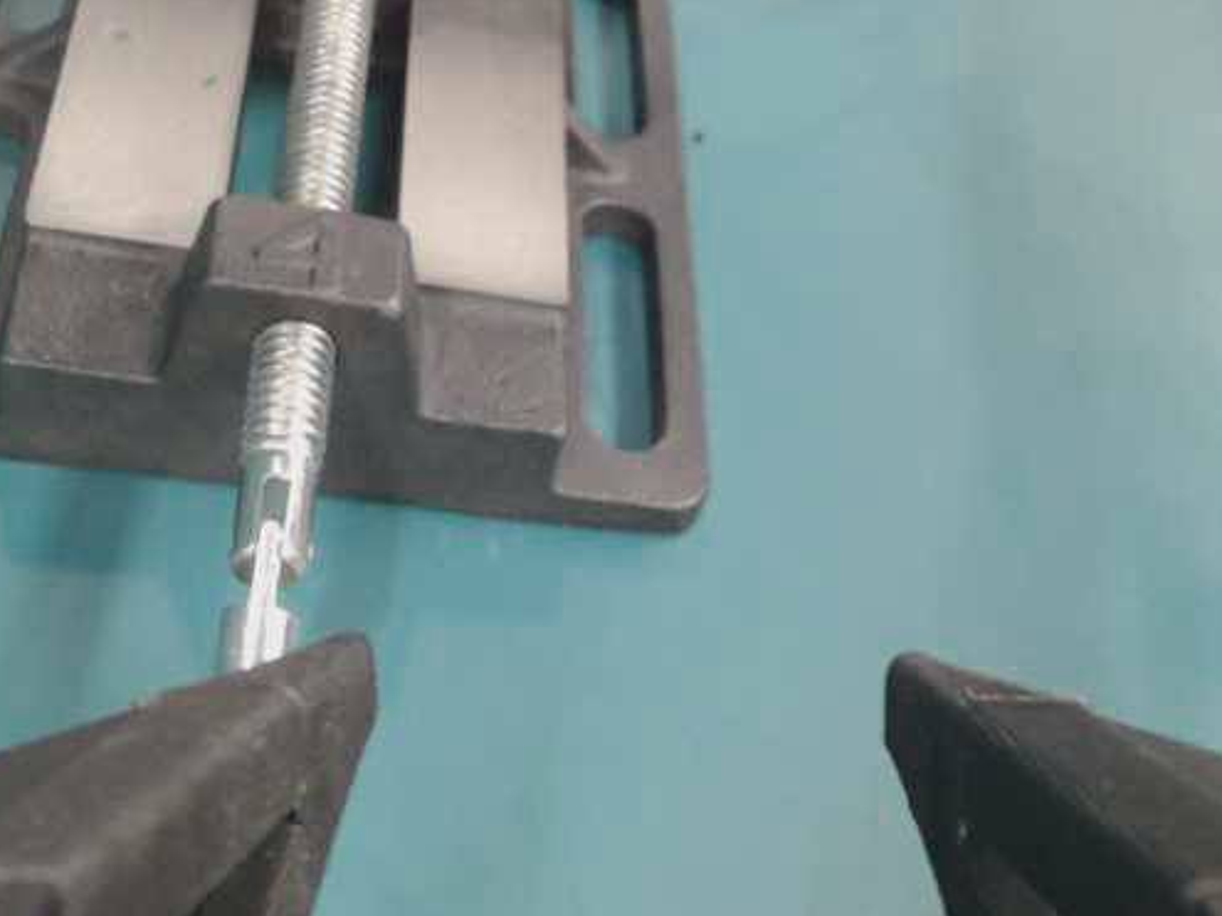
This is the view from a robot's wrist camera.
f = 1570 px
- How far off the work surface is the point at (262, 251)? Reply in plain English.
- Its height is 5.5 centimeters.
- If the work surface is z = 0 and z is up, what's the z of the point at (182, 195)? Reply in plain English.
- It's 3.1 centimeters up.
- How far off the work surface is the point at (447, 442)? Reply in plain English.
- It's 2.2 centimeters up.
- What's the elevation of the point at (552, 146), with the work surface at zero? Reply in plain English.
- It's 2.9 centimeters up.
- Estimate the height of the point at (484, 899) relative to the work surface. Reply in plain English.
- It's 0.0 centimeters up.
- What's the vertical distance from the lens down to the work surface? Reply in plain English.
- It's 25.1 centimeters up.
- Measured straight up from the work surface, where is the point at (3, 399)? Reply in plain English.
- It's 1.9 centimeters up.
